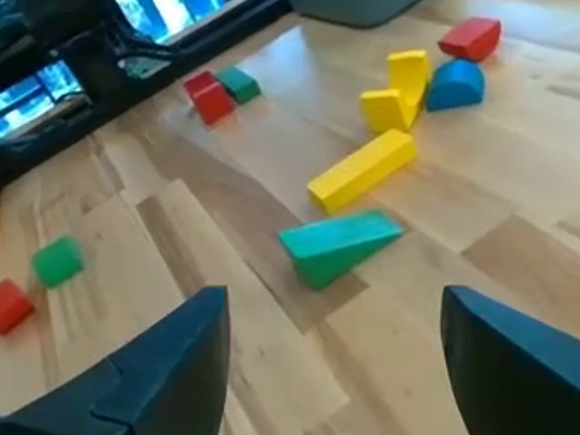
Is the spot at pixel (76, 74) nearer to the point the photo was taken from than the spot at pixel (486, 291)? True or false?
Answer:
false
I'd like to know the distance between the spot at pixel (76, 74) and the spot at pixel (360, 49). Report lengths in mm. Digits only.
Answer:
320
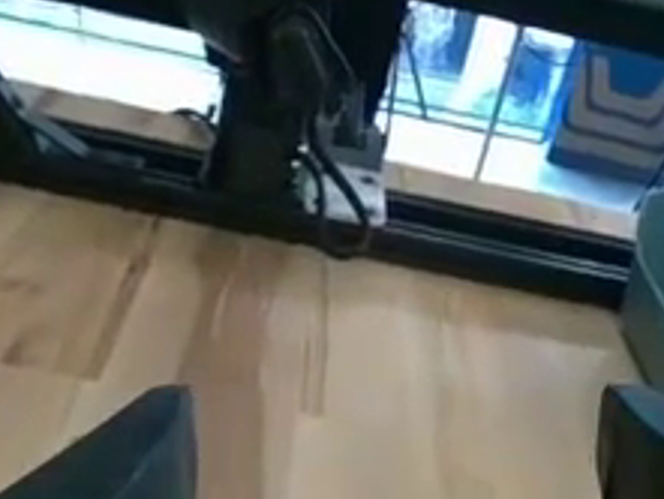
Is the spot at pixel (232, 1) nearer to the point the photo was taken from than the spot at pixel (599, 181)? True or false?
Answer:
true
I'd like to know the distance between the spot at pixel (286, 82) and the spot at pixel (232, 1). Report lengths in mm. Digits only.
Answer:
54
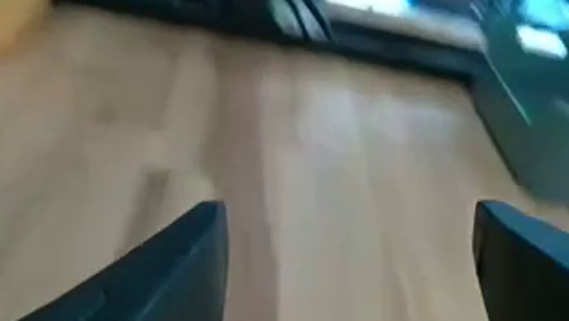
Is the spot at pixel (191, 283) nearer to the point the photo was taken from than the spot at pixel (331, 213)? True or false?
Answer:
true
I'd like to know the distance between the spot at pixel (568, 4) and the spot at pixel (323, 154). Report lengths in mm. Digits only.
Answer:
3195
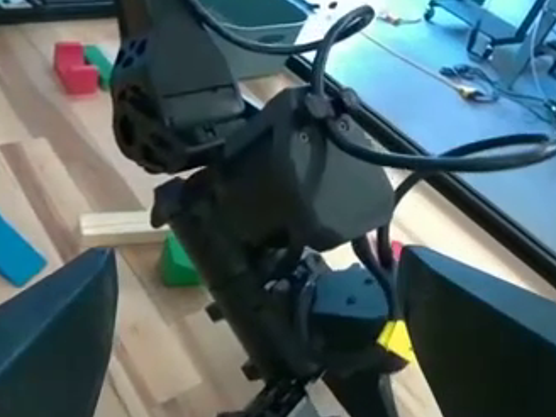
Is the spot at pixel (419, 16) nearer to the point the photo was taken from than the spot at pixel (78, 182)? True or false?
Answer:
false
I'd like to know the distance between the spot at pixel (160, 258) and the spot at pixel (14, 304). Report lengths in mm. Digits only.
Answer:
364
